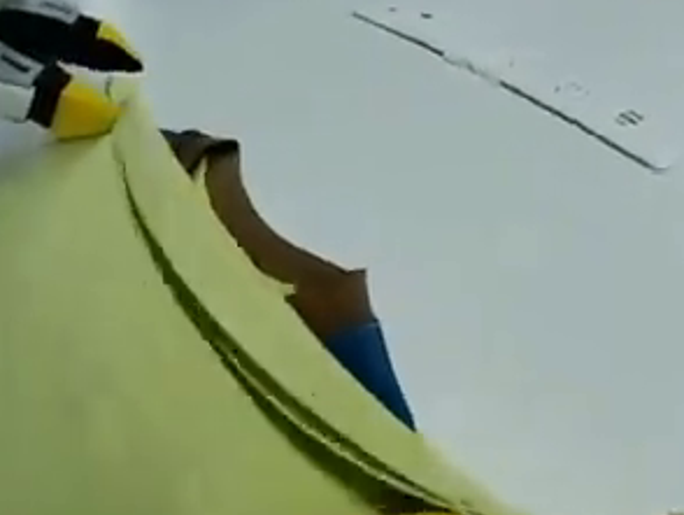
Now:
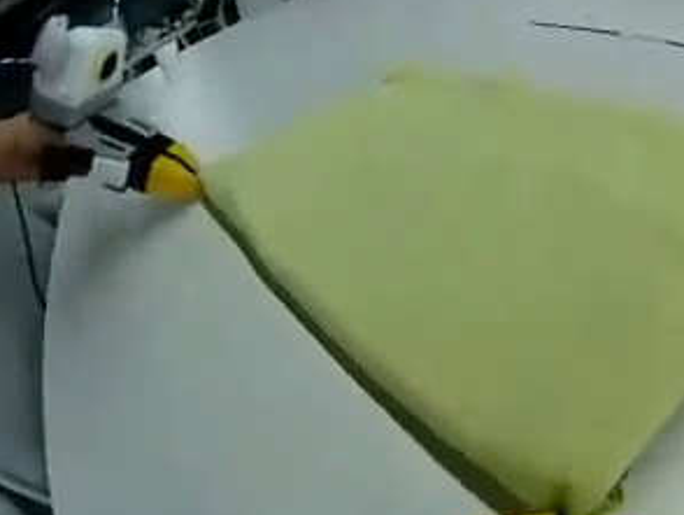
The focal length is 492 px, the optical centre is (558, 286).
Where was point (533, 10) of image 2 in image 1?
out of view
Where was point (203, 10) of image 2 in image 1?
out of view
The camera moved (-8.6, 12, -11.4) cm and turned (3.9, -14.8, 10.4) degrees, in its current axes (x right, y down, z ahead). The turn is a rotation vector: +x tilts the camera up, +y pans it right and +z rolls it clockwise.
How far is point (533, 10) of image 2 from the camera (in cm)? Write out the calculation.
Same point in image 1: out of view, so can't triangulate
Estimated depth ≈ 56.5 cm
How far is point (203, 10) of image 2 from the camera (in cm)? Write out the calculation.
Same point in image 1: out of view, so can't triangulate
Estimated depth ≈ 378.1 cm
